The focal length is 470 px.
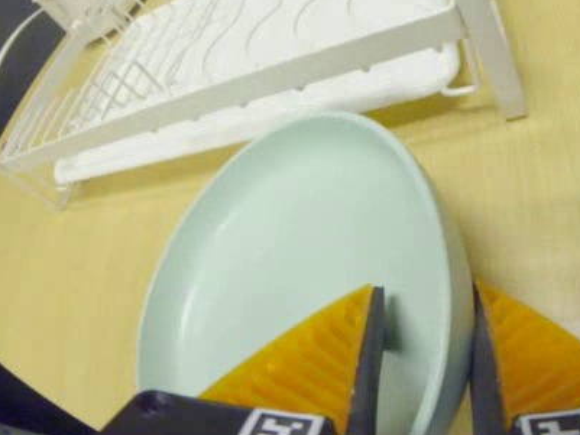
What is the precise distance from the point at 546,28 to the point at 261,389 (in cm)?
23.4

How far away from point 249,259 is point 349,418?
140 millimetres

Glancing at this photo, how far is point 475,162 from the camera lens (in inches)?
7.63

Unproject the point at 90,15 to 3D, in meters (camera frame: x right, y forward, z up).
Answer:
(-0.225, 0.412, 0.215)

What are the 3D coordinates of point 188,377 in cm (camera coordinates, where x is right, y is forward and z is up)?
(-5.5, 21.5, -9.3)

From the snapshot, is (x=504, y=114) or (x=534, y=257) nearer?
(x=534, y=257)

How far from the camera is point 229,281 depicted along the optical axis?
22.8cm

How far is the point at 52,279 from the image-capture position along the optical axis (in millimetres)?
341

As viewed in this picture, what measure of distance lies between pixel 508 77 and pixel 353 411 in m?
0.155

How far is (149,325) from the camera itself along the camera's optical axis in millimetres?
226

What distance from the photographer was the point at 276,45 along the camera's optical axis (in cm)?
30.5

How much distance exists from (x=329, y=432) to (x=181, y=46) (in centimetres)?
38.8

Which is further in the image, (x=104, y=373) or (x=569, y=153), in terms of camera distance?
(x=104, y=373)

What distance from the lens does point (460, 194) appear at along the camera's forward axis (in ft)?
0.629

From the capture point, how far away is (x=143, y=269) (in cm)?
28.6

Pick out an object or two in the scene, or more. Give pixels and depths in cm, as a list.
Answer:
- pale green plate (291, 256): 20.8 cm
- white dish rack (276, 10): 32.9 cm

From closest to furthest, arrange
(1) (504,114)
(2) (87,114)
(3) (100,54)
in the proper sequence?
(1) (504,114)
(2) (87,114)
(3) (100,54)

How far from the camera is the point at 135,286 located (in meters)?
0.283
